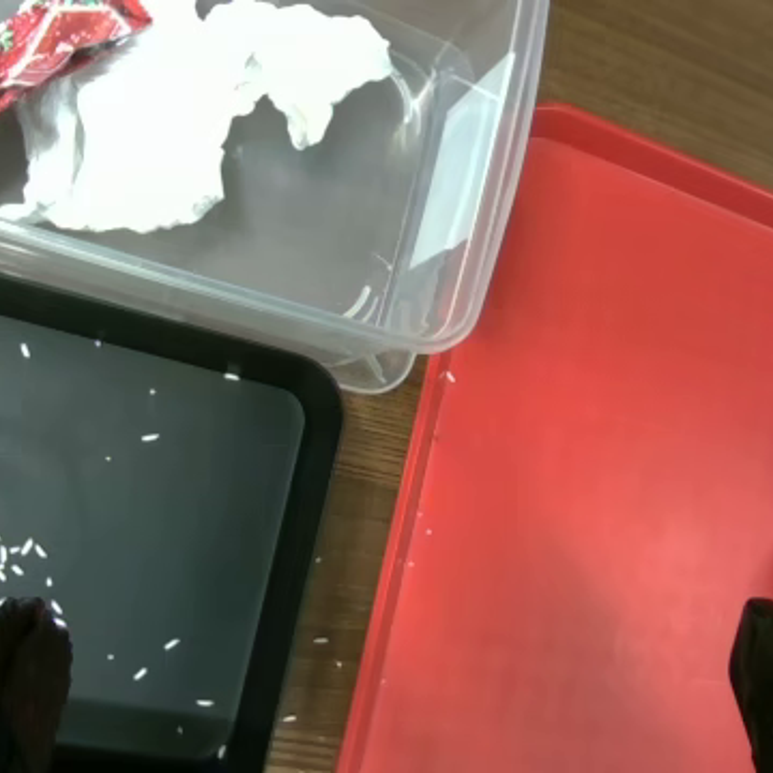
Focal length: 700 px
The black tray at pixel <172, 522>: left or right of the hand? left
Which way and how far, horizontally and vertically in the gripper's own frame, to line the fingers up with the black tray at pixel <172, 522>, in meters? 0.099 left, 0.113 down
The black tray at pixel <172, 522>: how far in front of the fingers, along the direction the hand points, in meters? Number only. 0.175
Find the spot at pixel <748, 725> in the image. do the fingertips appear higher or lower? higher
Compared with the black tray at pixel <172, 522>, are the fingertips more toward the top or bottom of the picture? bottom
